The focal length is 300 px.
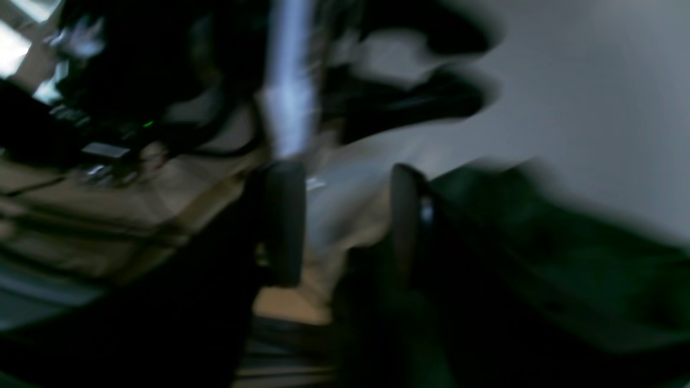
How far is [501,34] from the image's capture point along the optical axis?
270 millimetres

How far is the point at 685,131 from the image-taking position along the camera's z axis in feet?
0.563

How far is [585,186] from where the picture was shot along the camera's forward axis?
194mm

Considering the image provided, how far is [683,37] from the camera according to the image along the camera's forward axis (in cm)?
18.7
